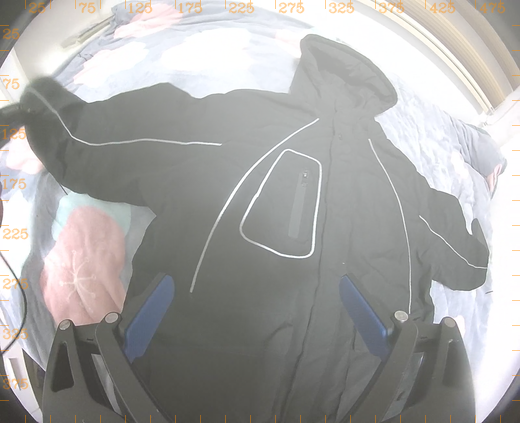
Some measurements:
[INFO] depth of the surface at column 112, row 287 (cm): 22
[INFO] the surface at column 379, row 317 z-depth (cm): 7
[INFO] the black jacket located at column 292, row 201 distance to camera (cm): 29
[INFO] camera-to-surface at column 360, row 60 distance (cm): 32
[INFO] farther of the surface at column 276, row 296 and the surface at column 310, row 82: surface at column 310, row 82
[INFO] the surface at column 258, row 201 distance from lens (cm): 28
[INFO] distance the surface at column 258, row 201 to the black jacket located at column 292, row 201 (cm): 5
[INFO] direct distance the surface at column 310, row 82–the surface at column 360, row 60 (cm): 16
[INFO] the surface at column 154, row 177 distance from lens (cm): 26
